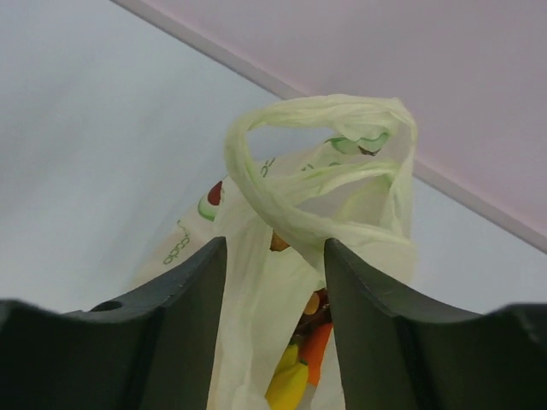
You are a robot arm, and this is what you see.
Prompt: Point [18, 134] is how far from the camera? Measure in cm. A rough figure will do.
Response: It's roughly 41 cm from the lens.

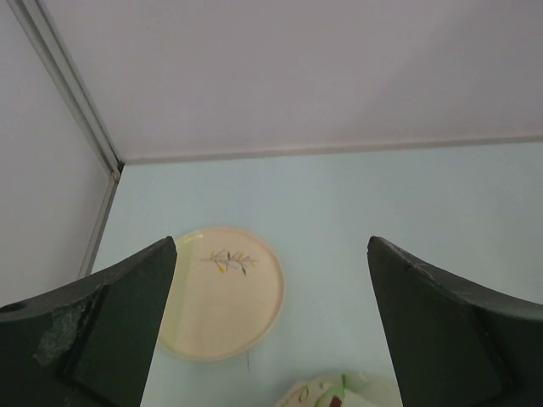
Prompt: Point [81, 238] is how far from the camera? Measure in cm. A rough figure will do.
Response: It's roughly 55 cm from the lens.

